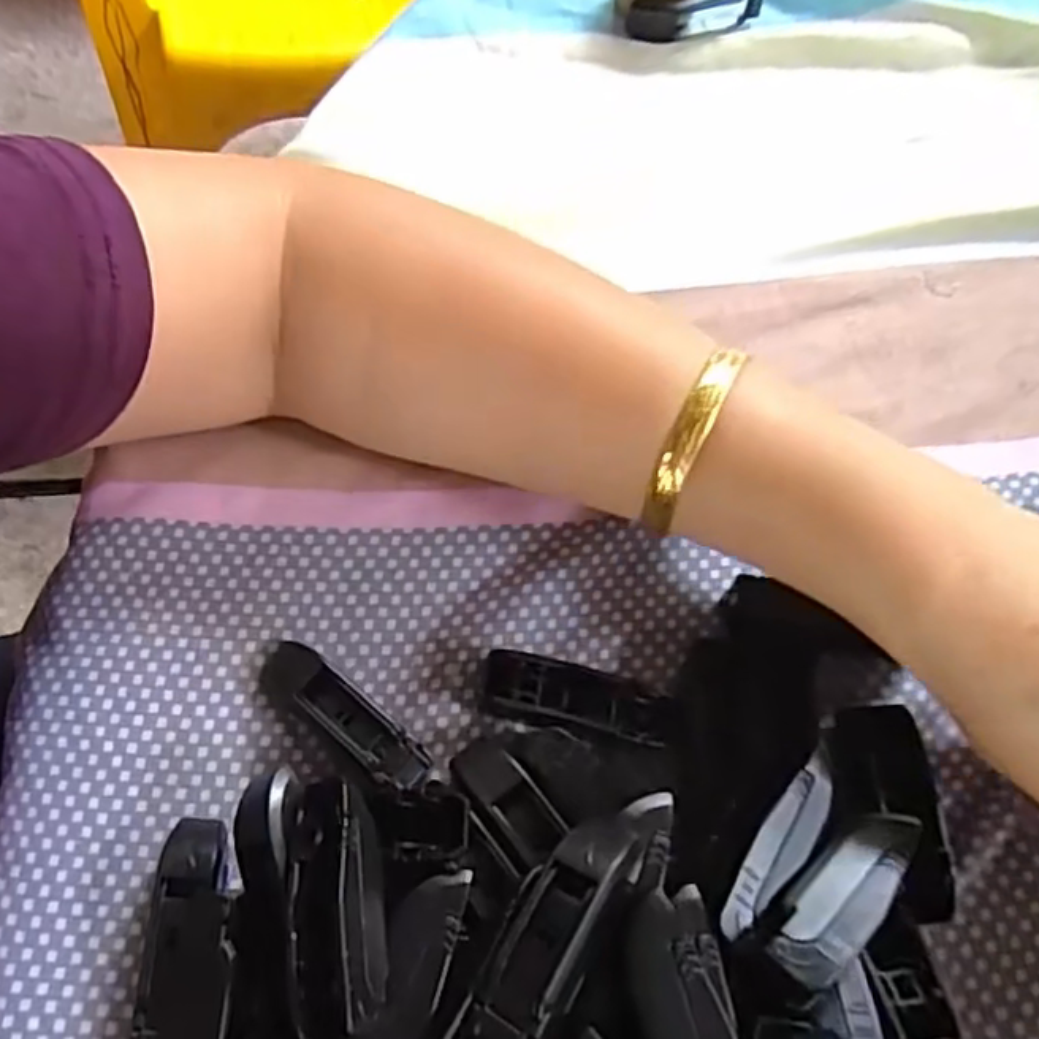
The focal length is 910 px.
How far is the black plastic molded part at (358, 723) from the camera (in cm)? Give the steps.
Edges: (269, 651), (425, 782)
True span ≈ 5.8 cm
Apparent span = √((425 − 269)² + (782 − 651)²) = 204 px
Depth = focal length × true span / apparent span = 910 × 5.8 / 204 = 25.9 cm
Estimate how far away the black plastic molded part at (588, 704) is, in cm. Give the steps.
Edges: (481, 681), (670, 718)
True span ≈ 5.5 cm
Apparent span = √((670 − 481)² + (718 − 681)²) = 193 px
Depth = focal length × true span / apparent span = 910 × 5.5 / 193 = 25.9 cm
